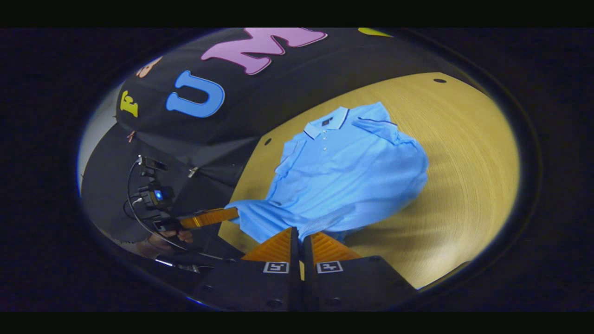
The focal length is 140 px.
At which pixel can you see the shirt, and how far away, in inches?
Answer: <343, 181>, 9.9 inches
